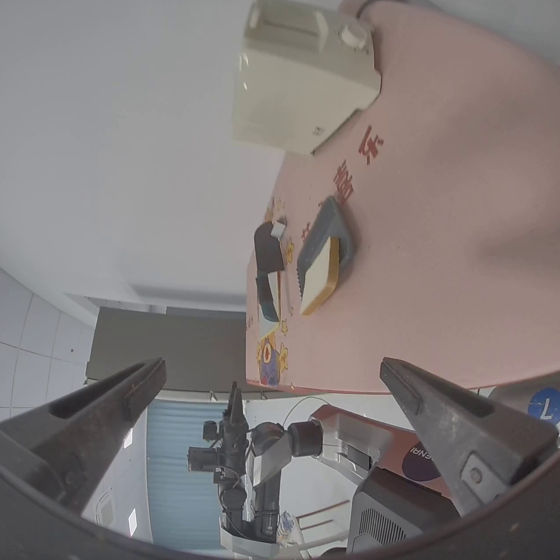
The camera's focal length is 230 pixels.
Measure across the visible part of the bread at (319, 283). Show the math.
Actual size ≈ 10.5 cm
Edge pixels: (315, 310), (328, 237)
Apparent size = √((328 - 315)² + (310 - 237)²) = 74 px
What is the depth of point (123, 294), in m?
1.552
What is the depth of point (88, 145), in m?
0.547
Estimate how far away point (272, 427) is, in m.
0.445
